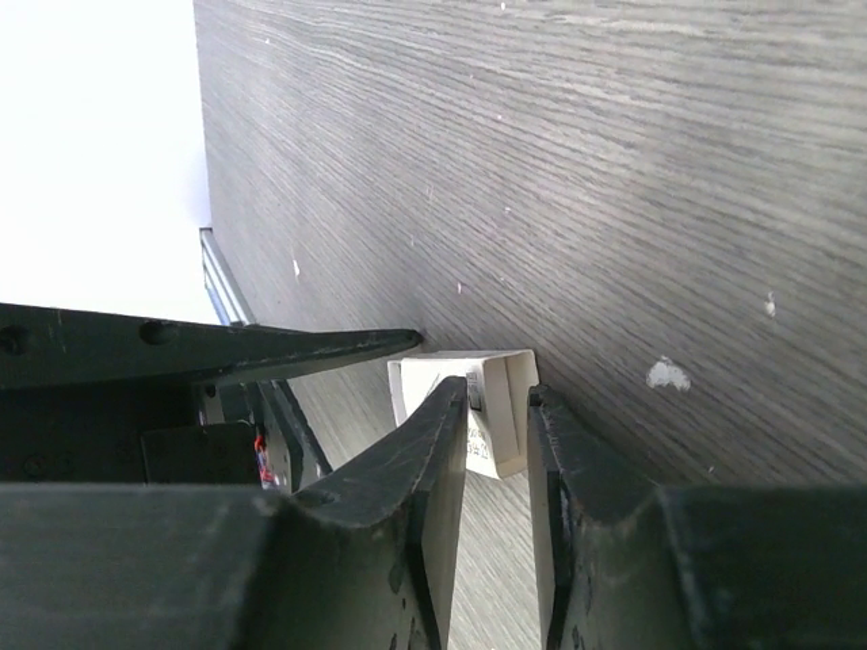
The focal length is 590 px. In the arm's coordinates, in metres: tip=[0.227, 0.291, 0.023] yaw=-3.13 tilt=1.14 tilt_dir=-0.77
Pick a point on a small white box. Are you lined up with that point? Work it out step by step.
Small white box: at (501, 373)
Going straight down, the gripper lands at: (495, 393)
Gap right in the image ≈ 0.002 m
Gap up in the image ≈ 0.005 m
Image right, in the arm's axes = (cos(yaw), sin(yaw)) = (cos(-3.13), sin(-3.13)) = (-1.000, -0.012)
Image up, in the arm's axes = (-sin(yaw), cos(yaw)) = (0.012, -1.000)
Move = gap right × image right + gap up × image up = 0.002 × (-1.000, -0.012) + 0.005 × (0.012, -1.000) = (-0.002, -0.005) m
Target = tip + move = (0.227, 0.291) + (-0.002, -0.005) = (0.225, 0.286) m
Distance to move = √((-0.002)² + (-0.005)²) = 0.005 m
Lined up (within 0.02 m)? 0.005 < 0.02, so yes
